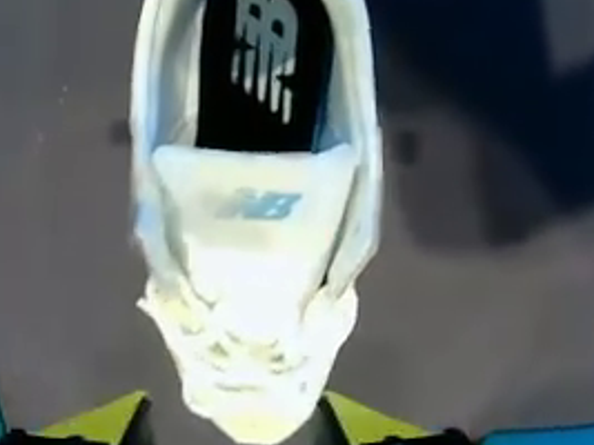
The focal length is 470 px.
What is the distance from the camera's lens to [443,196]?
26.4 centimetres

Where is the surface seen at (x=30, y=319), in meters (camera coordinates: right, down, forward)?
(-0.190, 0.071, 0.294)

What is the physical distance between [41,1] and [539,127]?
299mm

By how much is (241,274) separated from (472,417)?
0.27 meters

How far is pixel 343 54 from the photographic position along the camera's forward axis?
15.9 cm

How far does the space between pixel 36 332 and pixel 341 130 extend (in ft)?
0.87

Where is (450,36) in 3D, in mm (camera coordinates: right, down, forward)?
(85, -99, 232)

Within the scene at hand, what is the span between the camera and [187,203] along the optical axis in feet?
0.50

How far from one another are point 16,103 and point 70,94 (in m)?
0.04

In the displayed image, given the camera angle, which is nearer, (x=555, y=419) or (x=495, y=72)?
(x=495, y=72)

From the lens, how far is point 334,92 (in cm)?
17.7

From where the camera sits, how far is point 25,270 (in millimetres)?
280

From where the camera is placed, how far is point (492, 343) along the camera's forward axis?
0.30m

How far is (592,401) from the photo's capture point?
32.9cm

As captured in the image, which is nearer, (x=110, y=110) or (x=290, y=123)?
(x=290, y=123)

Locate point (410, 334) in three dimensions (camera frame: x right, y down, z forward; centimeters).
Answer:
(7.5, 7.3, 29.7)

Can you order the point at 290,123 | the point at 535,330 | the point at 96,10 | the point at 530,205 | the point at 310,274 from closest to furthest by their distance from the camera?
the point at 310,274, the point at 290,123, the point at 96,10, the point at 530,205, the point at 535,330

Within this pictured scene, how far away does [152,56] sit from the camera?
157 millimetres

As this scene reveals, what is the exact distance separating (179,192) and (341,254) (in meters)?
0.06

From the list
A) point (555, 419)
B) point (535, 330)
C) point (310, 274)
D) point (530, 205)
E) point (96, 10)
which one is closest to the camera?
point (310, 274)

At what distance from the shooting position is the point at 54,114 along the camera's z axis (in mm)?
243

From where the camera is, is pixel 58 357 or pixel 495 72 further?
pixel 58 357

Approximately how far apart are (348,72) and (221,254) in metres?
0.08
